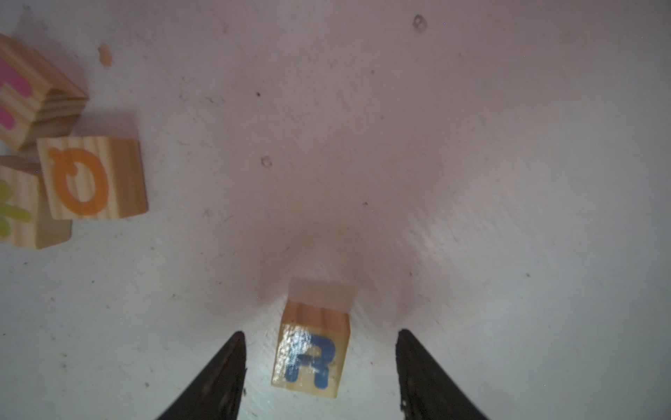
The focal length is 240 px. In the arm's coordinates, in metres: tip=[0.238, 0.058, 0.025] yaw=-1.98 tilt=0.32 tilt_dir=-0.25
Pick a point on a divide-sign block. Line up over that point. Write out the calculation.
Divide-sign block: at (54, 95)
Where the gripper would land: (328, 339)
Error right in the image ~ -0.106 m
Error up in the image ~ 0.091 m
Image right, in the arm's axes = (cos(yaw), sin(yaw)) = (cos(-1.98), sin(-1.98)) = (-0.398, -0.917)
Image up, in the arm's axes = (-sin(yaw), cos(yaw)) = (0.917, -0.398)
Move = error right * image right + error up * image up = -0.106 * (-0.398, -0.917) + 0.091 * (0.917, -0.398) = (0.126, 0.061) m
New position = tip + move = (0.238, 0.058) + (0.126, 0.061) = (0.364, 0.119) m
Distance to move = sqrt(0.126**2 + 0.061**2) = 0.140 m
Already lined up (within 0.02 m)? 0.140 >= 0.02, so no
